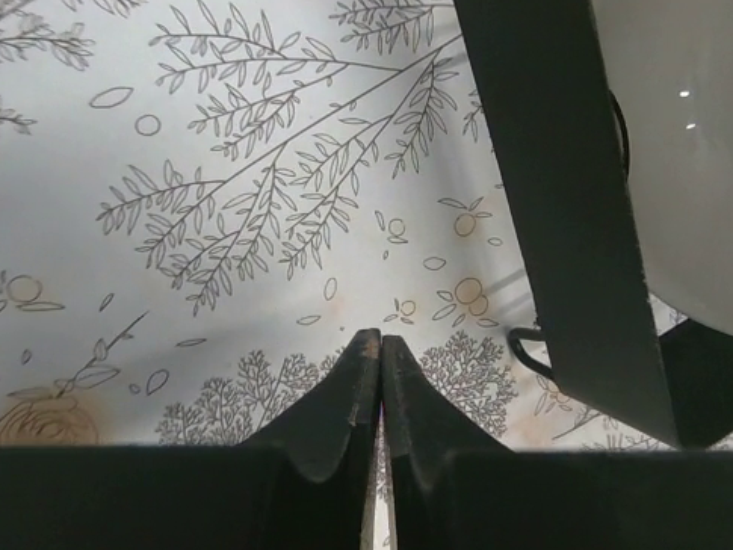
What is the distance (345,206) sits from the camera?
0.626 ft

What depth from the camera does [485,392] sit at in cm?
22.5

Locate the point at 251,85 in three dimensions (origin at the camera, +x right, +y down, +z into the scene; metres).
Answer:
(-0.033, -0.055, 0.174)

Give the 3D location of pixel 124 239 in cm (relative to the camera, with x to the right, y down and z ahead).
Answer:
(-6.8, -1.0, 16.8)

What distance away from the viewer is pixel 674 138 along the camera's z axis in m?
0.19

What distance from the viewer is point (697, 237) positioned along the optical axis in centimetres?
18.9

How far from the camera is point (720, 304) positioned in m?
0.18

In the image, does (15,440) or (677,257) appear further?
(677,257)

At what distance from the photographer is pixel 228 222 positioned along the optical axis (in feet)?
0.58

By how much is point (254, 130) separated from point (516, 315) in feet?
0.38

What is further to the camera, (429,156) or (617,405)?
(429,156)

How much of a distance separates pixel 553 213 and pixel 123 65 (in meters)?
0.12

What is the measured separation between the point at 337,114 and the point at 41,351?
0.359ft

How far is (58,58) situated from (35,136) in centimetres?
2.1

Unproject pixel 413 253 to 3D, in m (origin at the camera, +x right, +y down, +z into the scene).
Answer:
(0.016, -0.008, 0.203)

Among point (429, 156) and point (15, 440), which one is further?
point (429, 156)

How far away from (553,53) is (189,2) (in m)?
0.10

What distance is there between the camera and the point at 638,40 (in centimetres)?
17.5

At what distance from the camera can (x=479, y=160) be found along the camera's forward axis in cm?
20.7

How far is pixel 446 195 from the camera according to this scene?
0.669 ft

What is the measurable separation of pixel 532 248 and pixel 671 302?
0.05 m
